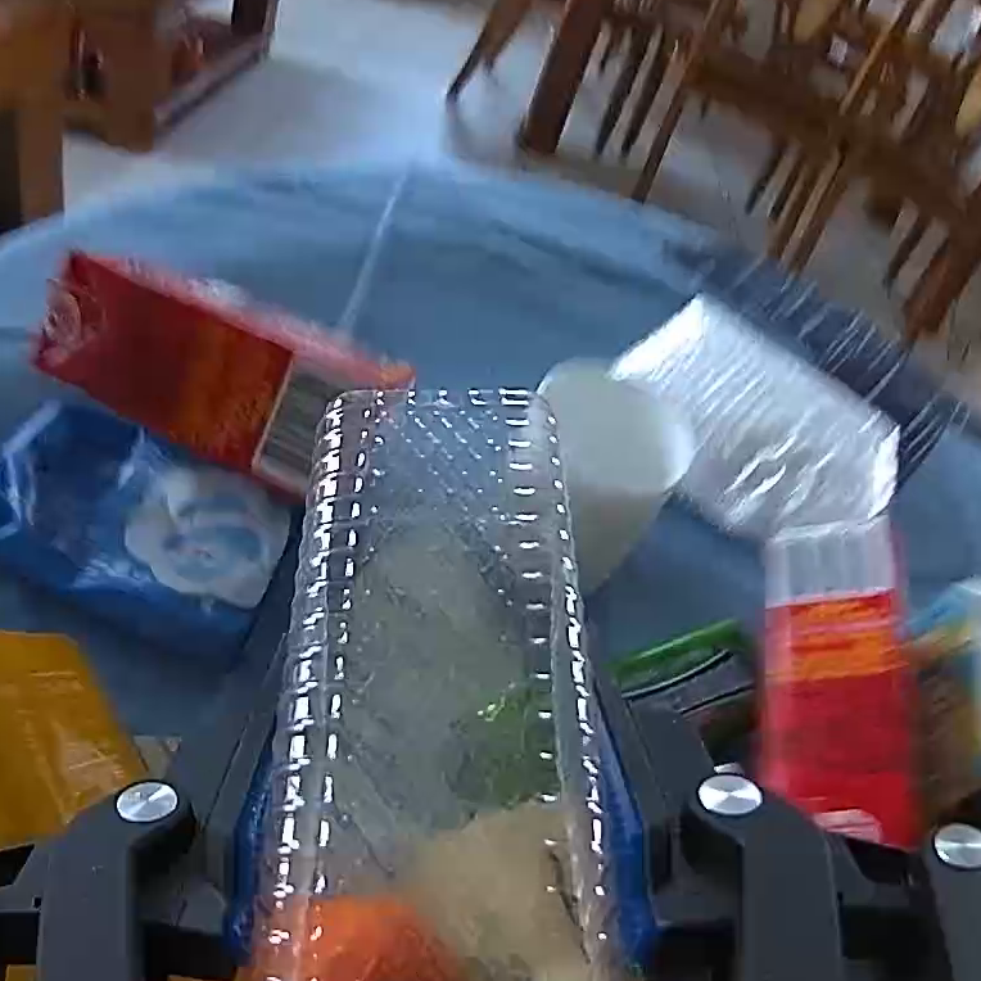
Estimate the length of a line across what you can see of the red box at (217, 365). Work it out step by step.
True size ~ 4.1 cm
Edges: (183, 448), (246, 296)
Size in pixels = sqrt((246 - 183)**2 + (448 - 296)**2) = 165 px
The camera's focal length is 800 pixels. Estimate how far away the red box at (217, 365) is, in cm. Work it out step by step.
Depth = focal length * true size / size in pixels = 800 * 4.1 / 165 = 19.9 cm
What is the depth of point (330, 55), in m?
2.204
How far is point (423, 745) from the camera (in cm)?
8.8
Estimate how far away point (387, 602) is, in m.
0.102
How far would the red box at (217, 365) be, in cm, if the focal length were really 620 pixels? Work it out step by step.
Depth = focal length * true size / size in pixels = 620 * 4.1 / 165 = 15.4 cm
